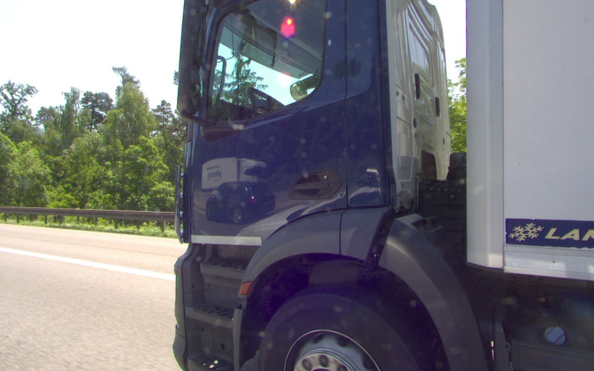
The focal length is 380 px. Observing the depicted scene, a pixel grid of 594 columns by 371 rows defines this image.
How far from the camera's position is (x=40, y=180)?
33061 mm

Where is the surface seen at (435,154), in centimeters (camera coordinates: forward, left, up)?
(217, -77, 16)

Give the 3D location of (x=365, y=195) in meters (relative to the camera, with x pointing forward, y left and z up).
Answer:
(1.88, -0.33, -0.05)

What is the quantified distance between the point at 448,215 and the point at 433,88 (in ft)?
2.49

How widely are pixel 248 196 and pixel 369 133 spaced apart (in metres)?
0.80

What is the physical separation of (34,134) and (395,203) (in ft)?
205

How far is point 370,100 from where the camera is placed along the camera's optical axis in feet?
6.18

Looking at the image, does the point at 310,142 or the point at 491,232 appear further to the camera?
the point at 491,232

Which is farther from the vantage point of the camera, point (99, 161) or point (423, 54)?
point (99, 161)

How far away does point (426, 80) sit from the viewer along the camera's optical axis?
2055 mm

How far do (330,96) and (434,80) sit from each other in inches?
23.8

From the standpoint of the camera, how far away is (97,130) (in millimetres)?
51997

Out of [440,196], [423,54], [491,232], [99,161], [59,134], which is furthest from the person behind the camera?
[59,134]

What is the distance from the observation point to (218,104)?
222 centimetres

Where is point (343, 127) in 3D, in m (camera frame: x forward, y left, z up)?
(1.93, -0.24, 0.29)

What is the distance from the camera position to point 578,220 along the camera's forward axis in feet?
4.56

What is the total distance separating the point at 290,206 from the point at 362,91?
0.69 m

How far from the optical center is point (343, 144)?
77.3 inches

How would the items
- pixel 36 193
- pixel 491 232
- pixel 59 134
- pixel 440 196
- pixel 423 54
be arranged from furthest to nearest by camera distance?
pixel 59 134 → pixel 36 193 → pixel 440 196 → pixel 491 232 → pixel 423 54

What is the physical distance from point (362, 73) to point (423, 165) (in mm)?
531

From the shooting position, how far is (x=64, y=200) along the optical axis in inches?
1152

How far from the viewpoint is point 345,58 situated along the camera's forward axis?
1.94 meters

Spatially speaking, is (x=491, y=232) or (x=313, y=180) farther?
(x=491, y=232)
